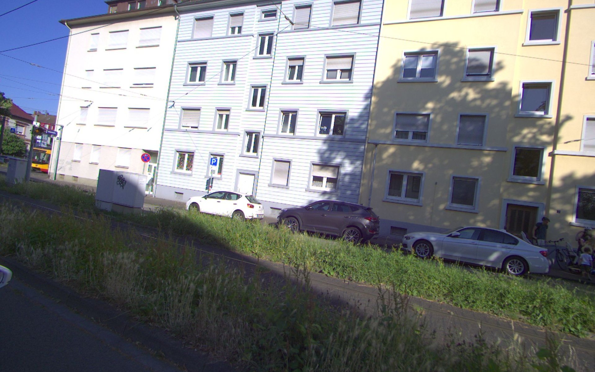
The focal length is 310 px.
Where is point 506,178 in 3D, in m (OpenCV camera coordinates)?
(9.52, -0.69, 14.05)

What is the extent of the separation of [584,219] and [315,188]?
13.0 meters

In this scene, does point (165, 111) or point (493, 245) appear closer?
point (493, 245)

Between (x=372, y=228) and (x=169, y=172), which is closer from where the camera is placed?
(x=372, y=228)

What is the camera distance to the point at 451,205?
14871 millimetres

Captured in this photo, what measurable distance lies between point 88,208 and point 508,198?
17.3m

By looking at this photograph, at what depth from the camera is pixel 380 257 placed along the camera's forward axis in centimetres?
733

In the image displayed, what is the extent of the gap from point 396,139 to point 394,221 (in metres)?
4.13

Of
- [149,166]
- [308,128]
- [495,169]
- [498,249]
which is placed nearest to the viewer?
[498,249]

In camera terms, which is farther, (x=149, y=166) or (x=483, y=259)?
(x=149, y=166)

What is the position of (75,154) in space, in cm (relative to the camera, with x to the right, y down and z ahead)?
(-1880, -324, 2573)

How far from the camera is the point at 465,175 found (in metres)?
14.6

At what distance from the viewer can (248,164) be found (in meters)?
19.2

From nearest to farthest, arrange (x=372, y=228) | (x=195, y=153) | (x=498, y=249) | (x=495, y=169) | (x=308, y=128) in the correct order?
1. (x=498, y=249)
2. (x=372, y=228)
3. (x=495, y=169)
4. (x=308, y=128)
5. (x=195, y=153)

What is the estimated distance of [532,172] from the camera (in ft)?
53.6

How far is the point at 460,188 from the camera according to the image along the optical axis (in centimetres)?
1481

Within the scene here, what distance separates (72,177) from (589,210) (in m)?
34.3

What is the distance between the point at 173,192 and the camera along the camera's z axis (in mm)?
21271

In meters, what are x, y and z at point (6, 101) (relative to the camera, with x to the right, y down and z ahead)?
(-38.21, -11.68, 39.92)

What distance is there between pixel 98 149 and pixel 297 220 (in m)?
20.2

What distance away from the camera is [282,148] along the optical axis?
1829 centimetres

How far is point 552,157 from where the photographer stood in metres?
13.4

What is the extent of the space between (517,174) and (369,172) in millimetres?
8211
